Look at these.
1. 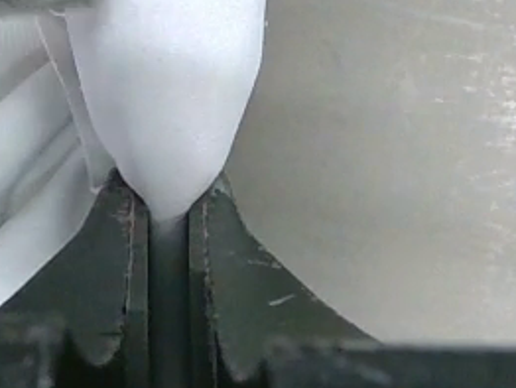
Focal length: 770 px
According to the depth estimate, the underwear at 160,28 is 0.118 m from the camera.
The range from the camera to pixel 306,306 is 0.087 m.
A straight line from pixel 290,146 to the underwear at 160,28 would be 0.044 m long.
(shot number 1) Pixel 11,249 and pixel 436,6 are 0.092 m apart.
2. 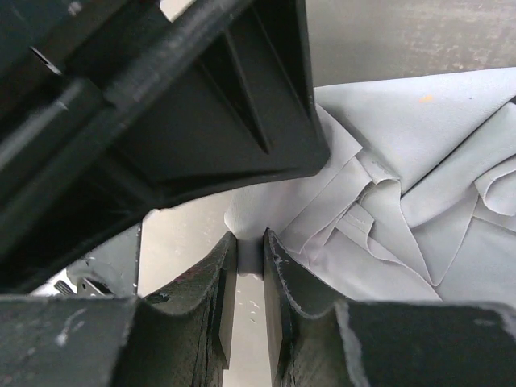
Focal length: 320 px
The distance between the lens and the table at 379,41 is 0.129 m.
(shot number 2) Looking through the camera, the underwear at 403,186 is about 0.127 m away.
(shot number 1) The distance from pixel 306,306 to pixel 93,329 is 0.024 m.
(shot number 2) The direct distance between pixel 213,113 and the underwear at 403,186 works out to 0.083 m.
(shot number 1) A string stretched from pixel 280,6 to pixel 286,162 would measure 0.030 m.
